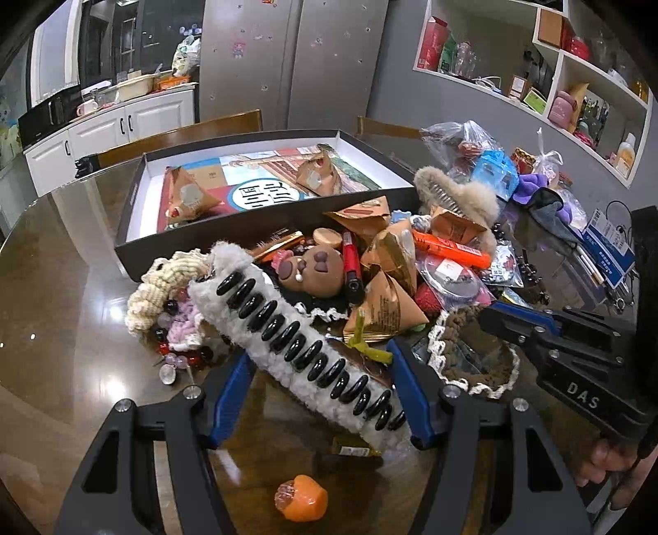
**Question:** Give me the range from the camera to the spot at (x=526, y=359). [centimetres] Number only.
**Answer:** 16.6

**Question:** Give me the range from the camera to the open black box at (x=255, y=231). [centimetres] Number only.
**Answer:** 18.9

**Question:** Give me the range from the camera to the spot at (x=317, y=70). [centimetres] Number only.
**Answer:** 94.2

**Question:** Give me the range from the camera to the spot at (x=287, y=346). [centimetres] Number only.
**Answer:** 9.8

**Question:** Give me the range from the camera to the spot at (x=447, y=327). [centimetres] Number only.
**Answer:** 14.9

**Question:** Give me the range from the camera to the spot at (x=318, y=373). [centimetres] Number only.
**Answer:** 9.6

